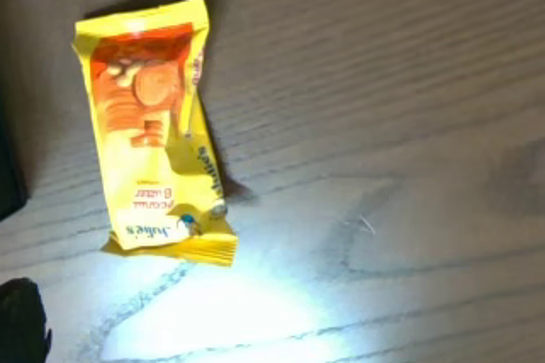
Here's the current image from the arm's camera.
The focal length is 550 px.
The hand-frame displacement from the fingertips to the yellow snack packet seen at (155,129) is 6cm to the left, 3cm down and 14cm forward.
